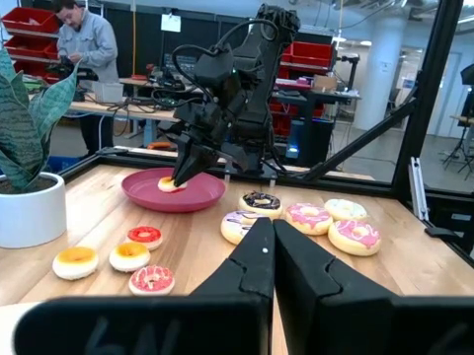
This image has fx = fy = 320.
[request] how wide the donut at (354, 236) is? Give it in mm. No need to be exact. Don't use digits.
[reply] Seventy-eight millimetres.
